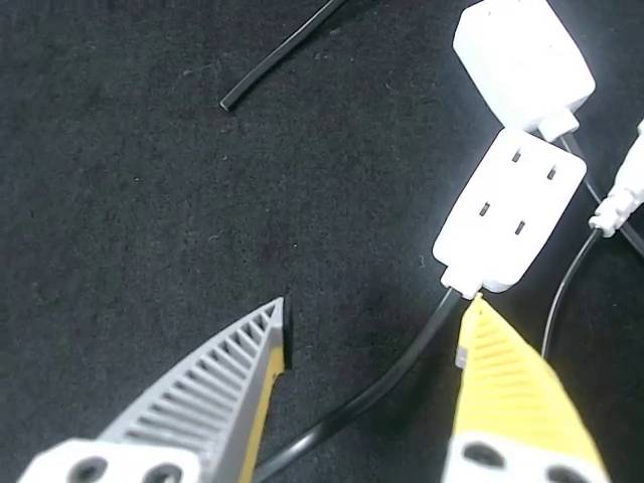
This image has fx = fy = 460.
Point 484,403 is 6 centimeters above the tabletop.
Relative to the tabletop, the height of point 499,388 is 6 centimeters.
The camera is 17 centimeters above the tabletop.
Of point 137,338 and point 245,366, point 245,366 is higher.
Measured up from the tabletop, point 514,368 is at 6 centimeters.
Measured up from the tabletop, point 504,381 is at 6 centimeters.
